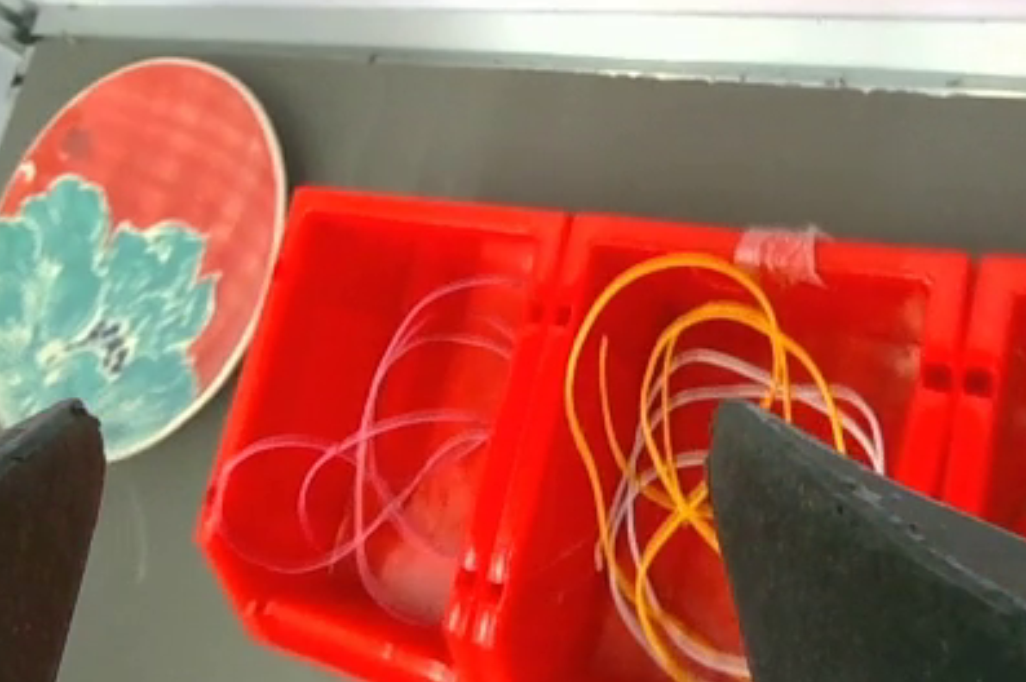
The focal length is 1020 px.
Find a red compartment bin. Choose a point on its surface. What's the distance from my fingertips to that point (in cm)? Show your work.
Where the fingertips would meet: pixel (403, 420), depth ~ 14.9 cm
Red compartment bin: pixel (368, 254), depth ~ 41.2 cm
Forward = object depth - fingertip depth = 41.2 - 14.9 = 26.3 cm
Right of the fingertips ~ -2.1 cm
Down from the fingertips ~ -3.1 cm
Total distance = sqrt(forward**2 + right**2 + down**2) = sqrt(26.3**2 + (-2.1)**2 + (-3.1)**2) = 26.6 cm
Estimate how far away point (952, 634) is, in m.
0.08
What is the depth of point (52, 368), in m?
0.54
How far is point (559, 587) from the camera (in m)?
0.34
